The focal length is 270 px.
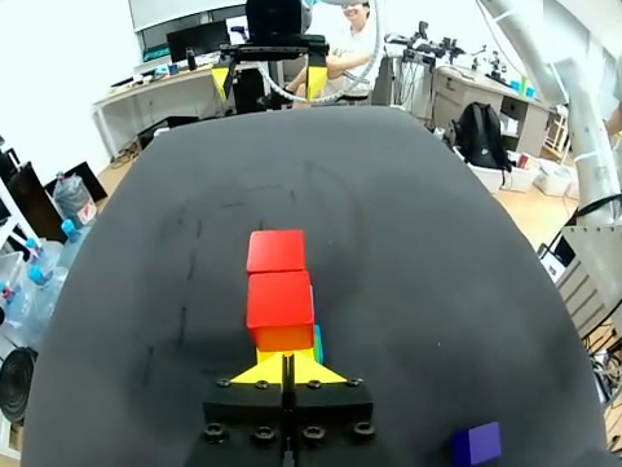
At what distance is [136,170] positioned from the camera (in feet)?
1.59

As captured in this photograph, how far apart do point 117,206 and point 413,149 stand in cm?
56.7

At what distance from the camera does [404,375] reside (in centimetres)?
20.2

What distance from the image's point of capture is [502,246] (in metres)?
0.31

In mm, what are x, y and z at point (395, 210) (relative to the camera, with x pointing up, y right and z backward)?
(33, 116, -362)

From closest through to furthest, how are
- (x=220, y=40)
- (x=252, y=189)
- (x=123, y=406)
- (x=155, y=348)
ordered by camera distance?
(x=123, y=406)
(x=155, y=348)
(x=252, y=189)
(x=220, y=40)

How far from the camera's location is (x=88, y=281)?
10.75 inches

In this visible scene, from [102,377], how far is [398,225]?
1.268 ft

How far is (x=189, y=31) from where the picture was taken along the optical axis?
194.8cm

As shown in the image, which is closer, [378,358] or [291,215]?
[378,358]

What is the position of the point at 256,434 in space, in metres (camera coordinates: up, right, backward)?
(-0.051, -0.013, -0.055)

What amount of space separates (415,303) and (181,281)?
0.829 ft

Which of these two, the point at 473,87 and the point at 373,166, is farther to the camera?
the point at 473,87

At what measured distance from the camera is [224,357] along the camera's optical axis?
21.6cm

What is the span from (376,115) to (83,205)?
1.95 m

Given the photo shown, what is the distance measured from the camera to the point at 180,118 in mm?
2506

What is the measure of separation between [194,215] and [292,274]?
0.28m

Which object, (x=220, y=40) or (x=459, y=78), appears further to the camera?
(x=220, y=40)

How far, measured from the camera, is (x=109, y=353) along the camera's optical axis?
20.5 centimetres

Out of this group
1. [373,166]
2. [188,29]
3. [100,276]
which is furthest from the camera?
[188,29]

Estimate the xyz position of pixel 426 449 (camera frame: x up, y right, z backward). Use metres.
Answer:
(-0.168, 0.098, -0.151)

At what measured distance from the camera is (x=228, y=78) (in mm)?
258

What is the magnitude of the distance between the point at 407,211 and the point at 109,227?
459 mm
